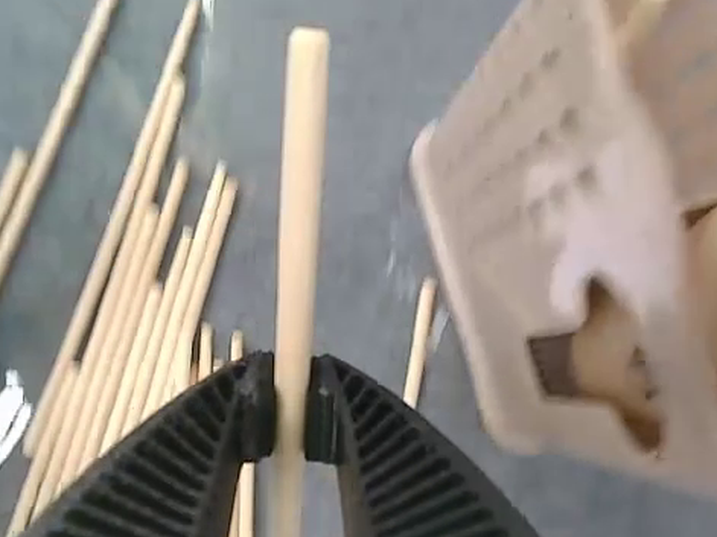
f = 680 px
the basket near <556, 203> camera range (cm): 19.6
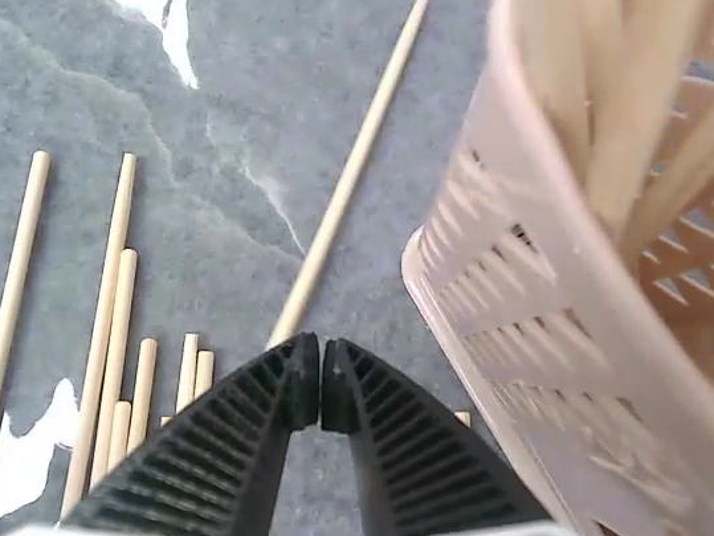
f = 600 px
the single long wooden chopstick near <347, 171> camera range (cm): 23.7
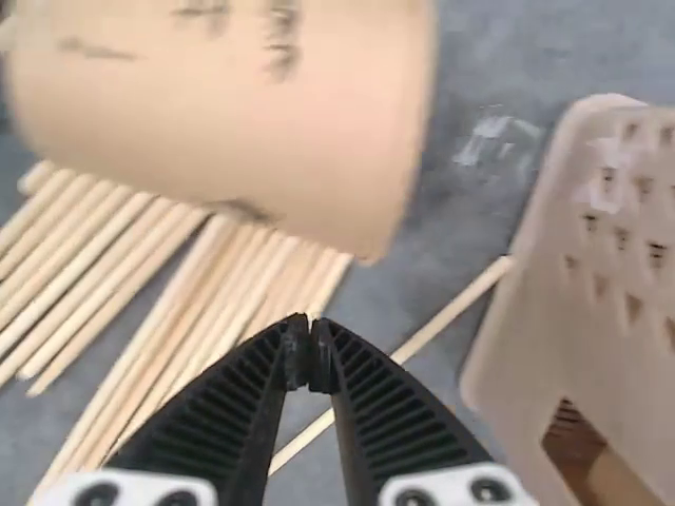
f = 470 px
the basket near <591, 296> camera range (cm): 15.0
